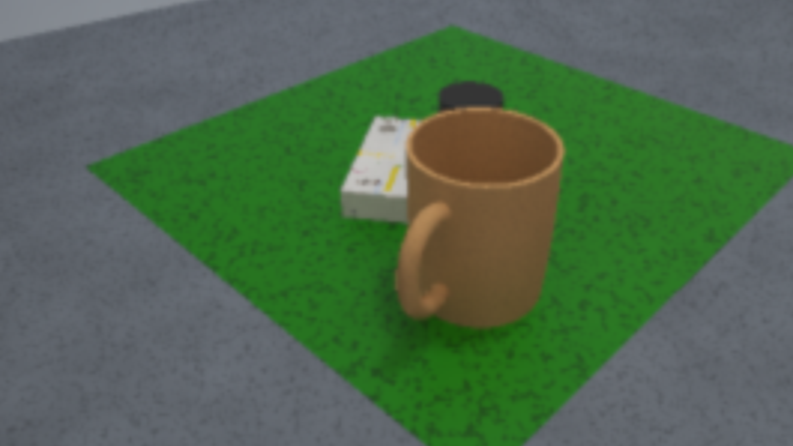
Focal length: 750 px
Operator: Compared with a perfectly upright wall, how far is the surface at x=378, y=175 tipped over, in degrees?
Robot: 90
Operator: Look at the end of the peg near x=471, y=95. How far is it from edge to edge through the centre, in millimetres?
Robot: 42
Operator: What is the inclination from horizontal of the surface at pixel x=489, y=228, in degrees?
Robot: 89
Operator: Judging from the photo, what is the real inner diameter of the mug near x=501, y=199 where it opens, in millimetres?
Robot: 72
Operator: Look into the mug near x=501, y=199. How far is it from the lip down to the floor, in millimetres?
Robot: 80
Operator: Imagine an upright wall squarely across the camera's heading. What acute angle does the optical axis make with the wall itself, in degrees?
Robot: 54
